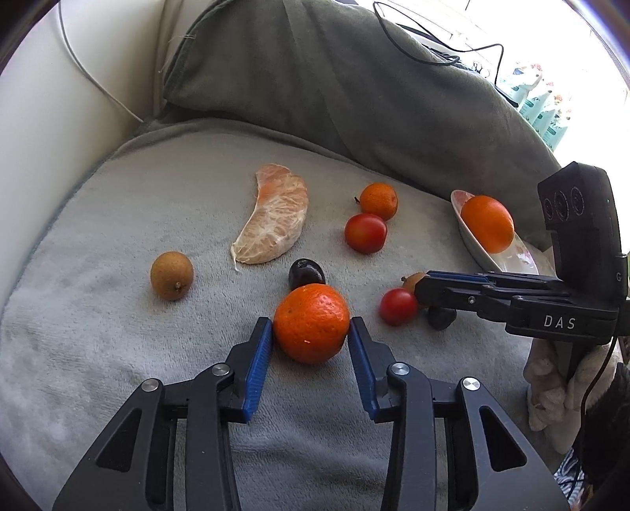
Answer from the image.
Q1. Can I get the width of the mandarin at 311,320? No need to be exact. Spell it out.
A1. four centimetres

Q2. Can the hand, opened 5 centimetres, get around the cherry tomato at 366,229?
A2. yes

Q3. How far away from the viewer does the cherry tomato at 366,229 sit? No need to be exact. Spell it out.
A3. seventeen centimetres

